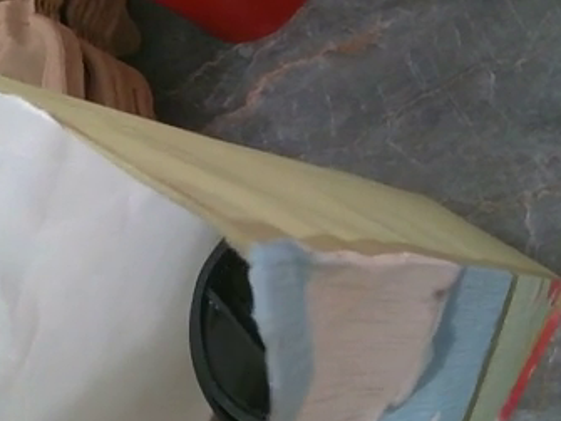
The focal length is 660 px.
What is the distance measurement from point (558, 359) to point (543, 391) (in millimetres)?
15

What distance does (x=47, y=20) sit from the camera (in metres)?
0.314

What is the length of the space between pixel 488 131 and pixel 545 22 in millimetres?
52

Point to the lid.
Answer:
[226, 343]

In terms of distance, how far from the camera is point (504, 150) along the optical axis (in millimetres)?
309

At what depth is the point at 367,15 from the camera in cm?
35.0

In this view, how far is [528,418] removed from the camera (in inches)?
11.47

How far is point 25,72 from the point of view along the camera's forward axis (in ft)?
1.116

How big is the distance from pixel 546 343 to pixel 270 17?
0.213m

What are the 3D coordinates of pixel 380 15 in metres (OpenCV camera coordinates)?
(0.050, -0.098, 0.346)

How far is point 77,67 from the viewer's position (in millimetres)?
309

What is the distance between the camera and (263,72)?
376 millimetres

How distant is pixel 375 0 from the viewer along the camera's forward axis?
1.143ft

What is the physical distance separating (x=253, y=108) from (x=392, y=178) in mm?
93

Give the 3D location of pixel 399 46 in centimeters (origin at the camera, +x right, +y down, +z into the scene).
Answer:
(5.8, -8.1, 34.0)
